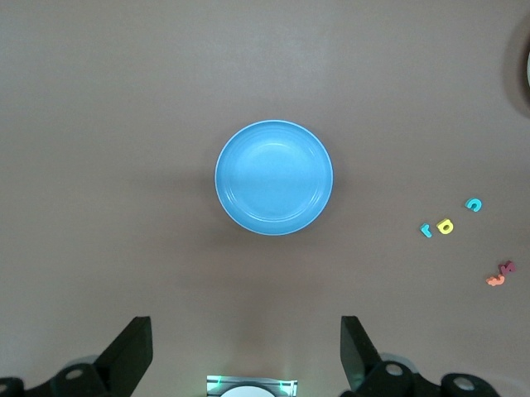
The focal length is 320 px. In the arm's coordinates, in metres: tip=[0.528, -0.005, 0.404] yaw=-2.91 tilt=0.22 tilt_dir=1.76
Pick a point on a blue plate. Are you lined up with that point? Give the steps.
Blue plate: at (273, 169)
Where the gripper would land: (263, 166)
Error right in the image ≈ 0.017 m
Error up in the image ≈ -0.007 m
Image right, in the arm's axes = (cos(yaw), sin(yaw)) = (cos(-2.91), sin(-2.91)) = (-0.973, -0.230)
Image up, in the arm's axes = (-sin(yaw), cos(yaw)) = (0.230, -0.973)
Move = error right · image right + error up · image up = 0.017 · (-0.973, -0.230) + (-0.007) · (0.230, -0.973) = (-0.018, 0.003) m
New position = tip + move = (0.528, -0.005) + (-0.018, 0.003) = (0.510, -0.002) m
Distance to move = √((-0.018)² + 0.003²) = 0.018 m
Lined up (within 0.02 m)? 0.018 < 0.02, so yes
